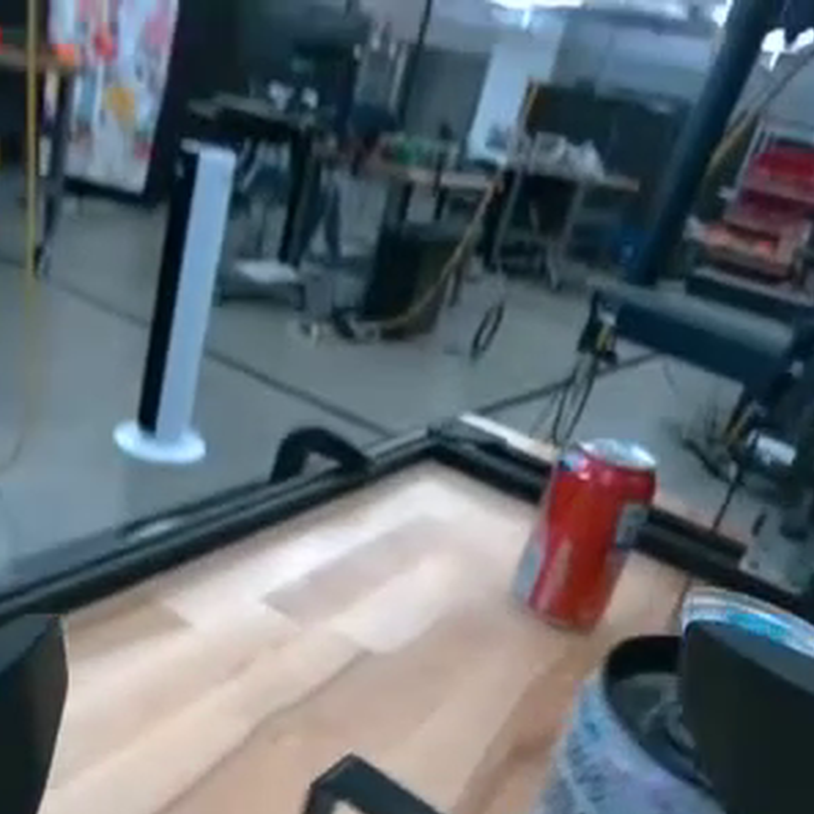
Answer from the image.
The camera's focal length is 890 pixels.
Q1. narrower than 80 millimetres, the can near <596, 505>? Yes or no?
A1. yes

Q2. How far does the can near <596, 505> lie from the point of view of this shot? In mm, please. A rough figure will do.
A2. 576

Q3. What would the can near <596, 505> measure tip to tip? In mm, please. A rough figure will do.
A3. 128

